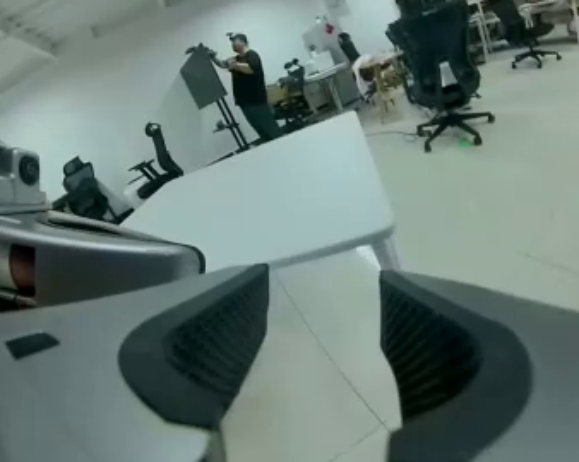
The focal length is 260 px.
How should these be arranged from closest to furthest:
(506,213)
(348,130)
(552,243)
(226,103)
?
(348,130) → (552,243) → (506,213) → (226,103)

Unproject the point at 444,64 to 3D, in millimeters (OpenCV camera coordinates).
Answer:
(939, -960, 1152)

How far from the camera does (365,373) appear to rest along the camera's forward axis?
83.2cm

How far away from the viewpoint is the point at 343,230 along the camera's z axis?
336 mm

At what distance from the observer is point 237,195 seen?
0.597 metres

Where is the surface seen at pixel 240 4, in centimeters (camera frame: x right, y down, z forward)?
(-90.0, -341.4, 298.6)

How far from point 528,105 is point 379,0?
3.883 metres

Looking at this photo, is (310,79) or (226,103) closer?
(310,79)

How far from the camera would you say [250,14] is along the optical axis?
10.172 feet

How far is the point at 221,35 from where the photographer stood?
315.0cm

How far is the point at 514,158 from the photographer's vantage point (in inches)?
44.34

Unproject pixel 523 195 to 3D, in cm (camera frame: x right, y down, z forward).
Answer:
(110.1, -9.0, 94.5)

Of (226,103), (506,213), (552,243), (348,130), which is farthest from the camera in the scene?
(226,103)

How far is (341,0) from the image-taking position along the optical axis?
324.7cm

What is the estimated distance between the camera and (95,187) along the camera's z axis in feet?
9.930

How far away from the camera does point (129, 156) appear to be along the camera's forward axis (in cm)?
353.8

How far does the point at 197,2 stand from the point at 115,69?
5.259 feet

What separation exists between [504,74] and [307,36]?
3015 mm

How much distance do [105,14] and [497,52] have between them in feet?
20.158

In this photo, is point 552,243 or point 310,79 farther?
point 310,79

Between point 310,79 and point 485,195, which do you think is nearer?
point 485,195

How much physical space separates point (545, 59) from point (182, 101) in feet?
16.876

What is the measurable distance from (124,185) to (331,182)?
164.52 inches
